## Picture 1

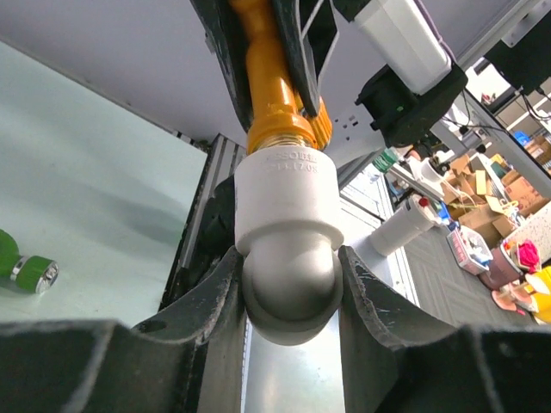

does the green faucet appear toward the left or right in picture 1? left
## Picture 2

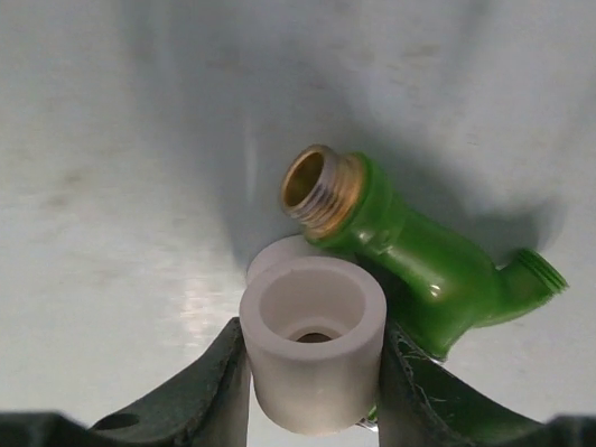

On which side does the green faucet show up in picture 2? right
